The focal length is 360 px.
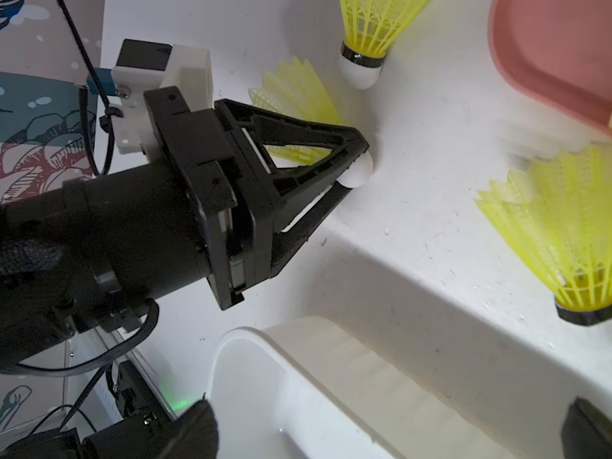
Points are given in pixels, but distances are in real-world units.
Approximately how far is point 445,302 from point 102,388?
516 mm

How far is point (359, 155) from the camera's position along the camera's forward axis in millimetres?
194

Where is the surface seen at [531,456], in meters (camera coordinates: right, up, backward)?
(0.116, -0.110, -0.171)

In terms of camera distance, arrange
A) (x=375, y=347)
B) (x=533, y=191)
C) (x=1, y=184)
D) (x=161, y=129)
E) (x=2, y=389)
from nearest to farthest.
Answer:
(x=533, y=191), (x=161, y=129), (x=375, y=347), (x=1, y=184), (x=2, y=389)

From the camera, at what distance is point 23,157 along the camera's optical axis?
570mm

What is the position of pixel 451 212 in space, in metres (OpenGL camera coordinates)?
(0.081, 0.009, -0.189)

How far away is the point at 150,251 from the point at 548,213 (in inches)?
6.10

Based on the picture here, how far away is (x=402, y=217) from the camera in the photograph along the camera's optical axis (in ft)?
0.697

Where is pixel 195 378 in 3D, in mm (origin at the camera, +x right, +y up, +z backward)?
(-108, -143, -415)

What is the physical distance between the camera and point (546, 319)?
15.8 cm

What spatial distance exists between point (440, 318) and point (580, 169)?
108 millimetres

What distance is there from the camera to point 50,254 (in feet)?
0.489

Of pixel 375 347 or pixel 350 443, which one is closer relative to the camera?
pixel 375 347

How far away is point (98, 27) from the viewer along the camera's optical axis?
1.782ft

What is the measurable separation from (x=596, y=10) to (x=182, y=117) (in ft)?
0.582

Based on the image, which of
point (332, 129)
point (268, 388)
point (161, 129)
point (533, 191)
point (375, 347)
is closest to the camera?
point (533, 191)

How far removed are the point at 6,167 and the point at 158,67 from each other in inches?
18.51

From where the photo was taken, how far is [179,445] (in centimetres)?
9.1

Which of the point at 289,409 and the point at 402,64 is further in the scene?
the point at 289,409

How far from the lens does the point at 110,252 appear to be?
15.4cm

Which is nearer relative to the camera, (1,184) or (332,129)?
(332,129)

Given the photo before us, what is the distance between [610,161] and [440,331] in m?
0.121

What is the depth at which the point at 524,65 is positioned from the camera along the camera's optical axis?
0.497ft
